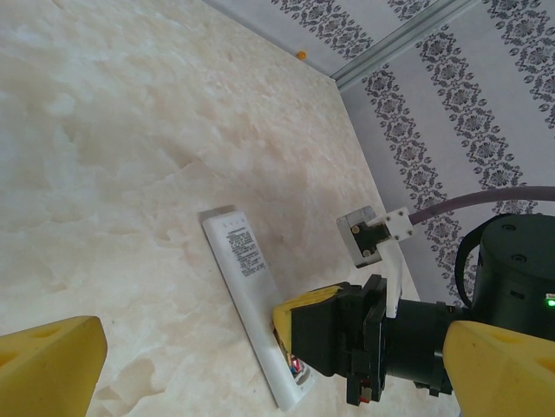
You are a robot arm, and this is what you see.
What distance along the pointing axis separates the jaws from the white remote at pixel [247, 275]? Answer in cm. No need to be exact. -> Roughly 18 cm.
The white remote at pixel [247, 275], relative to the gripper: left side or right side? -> Left.
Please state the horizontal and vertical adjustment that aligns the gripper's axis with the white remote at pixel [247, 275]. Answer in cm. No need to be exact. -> Left by 2 cm, down by 11 cm.
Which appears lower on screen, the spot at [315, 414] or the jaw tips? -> The spot at [315, 414].
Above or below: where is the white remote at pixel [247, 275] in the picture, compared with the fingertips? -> Above.
